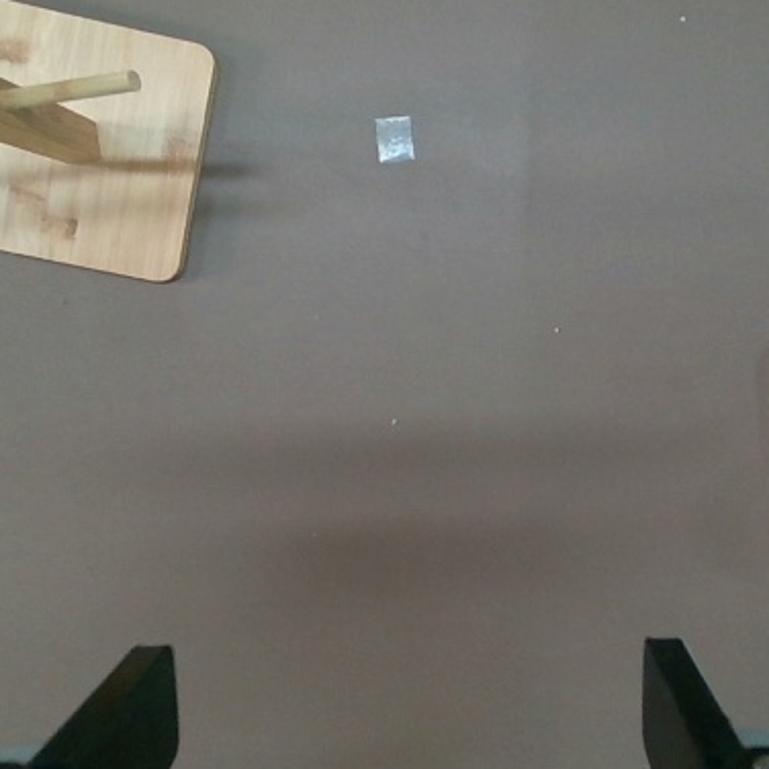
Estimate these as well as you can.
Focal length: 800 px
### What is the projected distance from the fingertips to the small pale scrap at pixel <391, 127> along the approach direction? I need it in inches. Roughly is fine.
15 inches from the fingertips.

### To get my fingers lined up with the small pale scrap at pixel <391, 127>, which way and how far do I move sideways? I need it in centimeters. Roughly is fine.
I'd say 4 centimeters left.

